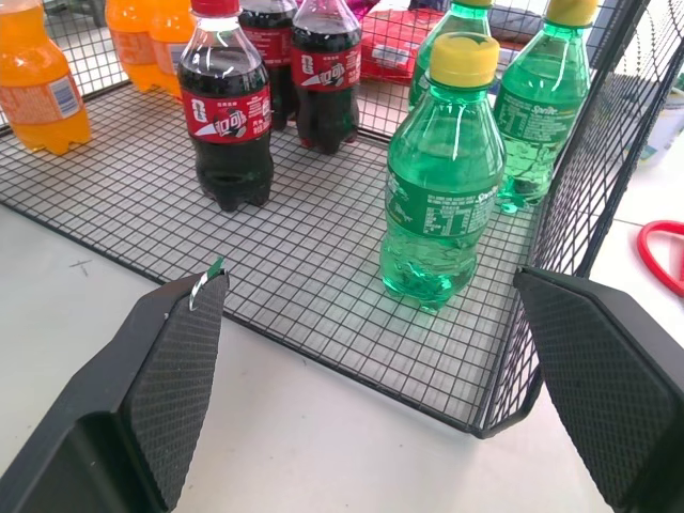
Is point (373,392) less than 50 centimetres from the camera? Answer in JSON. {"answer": true}
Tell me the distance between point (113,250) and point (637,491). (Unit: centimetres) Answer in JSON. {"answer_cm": 32.0}
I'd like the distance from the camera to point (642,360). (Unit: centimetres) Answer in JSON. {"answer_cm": 6.3}
